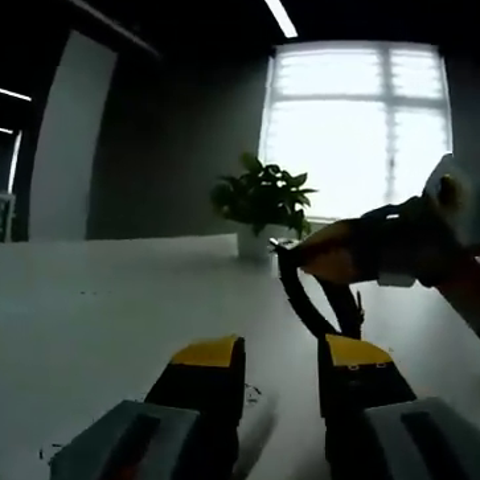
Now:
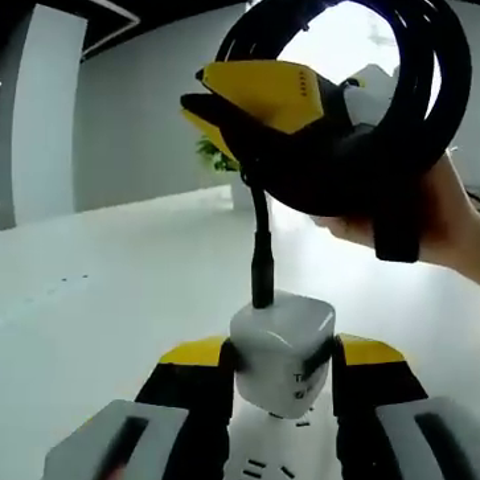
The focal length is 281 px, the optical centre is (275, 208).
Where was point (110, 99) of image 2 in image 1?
[133, 134]
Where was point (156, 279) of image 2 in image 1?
[161, 304]
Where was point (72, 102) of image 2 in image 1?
[96, 130]
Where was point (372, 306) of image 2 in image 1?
hidden
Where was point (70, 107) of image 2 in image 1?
[94, 135]
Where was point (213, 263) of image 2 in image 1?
[210, 298]
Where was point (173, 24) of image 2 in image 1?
[200, 69]
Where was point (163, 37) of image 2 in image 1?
[189, 81]
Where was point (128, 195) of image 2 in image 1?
[141, 229]
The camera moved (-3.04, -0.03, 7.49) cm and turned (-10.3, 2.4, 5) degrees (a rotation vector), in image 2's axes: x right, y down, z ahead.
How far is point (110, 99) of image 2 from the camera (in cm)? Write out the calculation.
Same point in image 1: (133, 134)
Lens distortion: too large to triangulate
Depth ~ 260.2 cm
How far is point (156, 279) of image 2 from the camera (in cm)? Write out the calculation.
Same point in image 1: (161, 304)
Lens distortion: too large to triangulate
Depth ~ 34.4 cm
